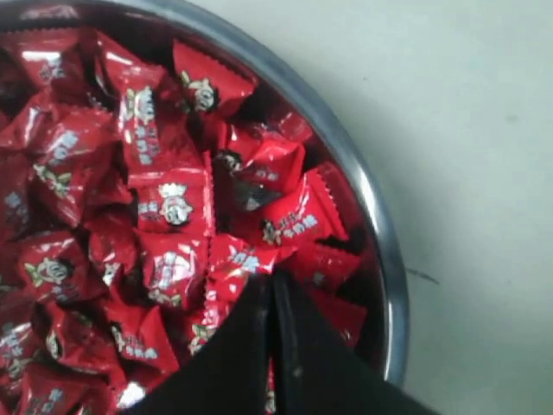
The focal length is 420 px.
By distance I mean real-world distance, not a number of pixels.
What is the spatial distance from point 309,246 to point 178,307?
0.06 m

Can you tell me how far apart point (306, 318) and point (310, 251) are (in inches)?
2.57

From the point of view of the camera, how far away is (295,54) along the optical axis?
169 mm

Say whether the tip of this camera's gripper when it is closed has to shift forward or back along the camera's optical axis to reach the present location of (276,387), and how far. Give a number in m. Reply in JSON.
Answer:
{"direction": "back", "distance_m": 0.019}

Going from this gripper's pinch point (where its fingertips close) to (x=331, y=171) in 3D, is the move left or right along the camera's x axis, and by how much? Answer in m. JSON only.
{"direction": "right", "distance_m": 0.019}

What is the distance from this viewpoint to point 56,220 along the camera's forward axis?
0.16m

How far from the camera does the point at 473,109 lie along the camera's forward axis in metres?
0.17

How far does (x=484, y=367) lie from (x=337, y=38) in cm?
14.8

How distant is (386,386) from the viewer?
2.63 inches

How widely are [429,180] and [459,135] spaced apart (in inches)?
0.83

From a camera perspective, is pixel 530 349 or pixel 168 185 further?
pixel 530 349

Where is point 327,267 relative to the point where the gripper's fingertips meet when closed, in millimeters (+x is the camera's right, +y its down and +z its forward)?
(19, -4, 32)

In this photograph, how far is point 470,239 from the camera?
0.17 meters

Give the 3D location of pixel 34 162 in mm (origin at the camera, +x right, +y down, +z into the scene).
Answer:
(-84, -10, 150)

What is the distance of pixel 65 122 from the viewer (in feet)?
0.47

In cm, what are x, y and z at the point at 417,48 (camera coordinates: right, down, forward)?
(5.6, -5.5, 16.8)

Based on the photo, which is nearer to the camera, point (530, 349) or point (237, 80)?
point (237, 80)

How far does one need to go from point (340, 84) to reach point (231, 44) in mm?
53

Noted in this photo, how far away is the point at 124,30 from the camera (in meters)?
0.15

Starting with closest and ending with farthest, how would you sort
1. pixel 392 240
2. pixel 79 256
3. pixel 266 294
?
pixel 266 294 < pixel 392 240 < pixel 79 256

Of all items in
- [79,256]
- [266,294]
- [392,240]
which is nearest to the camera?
[266,294]

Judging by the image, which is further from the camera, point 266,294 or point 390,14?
point 390,14

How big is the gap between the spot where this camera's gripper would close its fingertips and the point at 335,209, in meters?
0.05

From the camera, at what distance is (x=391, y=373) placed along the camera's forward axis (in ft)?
0.46

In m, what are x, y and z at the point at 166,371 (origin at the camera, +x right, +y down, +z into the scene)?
(-0.042, 0.070, 0.164)

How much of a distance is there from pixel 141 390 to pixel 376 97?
0.488 feet

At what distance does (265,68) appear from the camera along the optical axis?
0.14m
